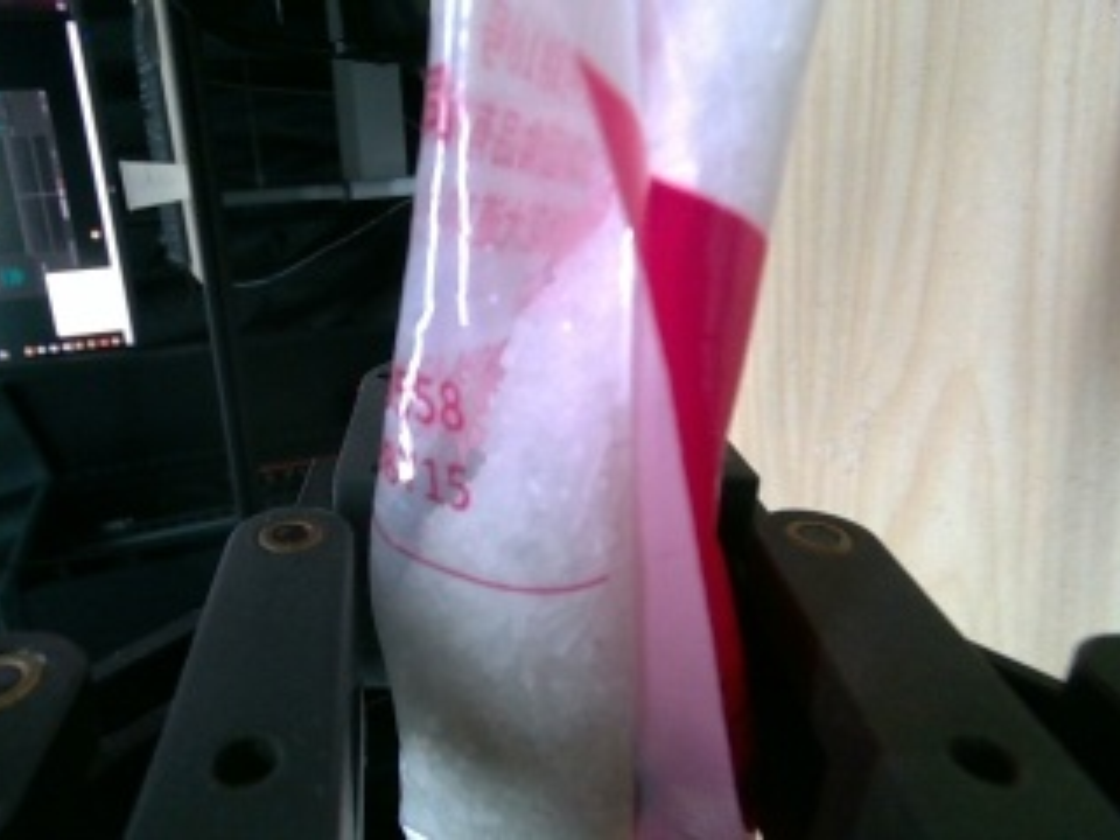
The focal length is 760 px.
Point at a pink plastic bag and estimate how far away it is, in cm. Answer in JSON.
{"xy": [607, 113], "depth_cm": 6.3}
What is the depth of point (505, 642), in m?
0.07
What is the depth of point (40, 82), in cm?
171.2
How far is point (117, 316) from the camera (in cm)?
184.5
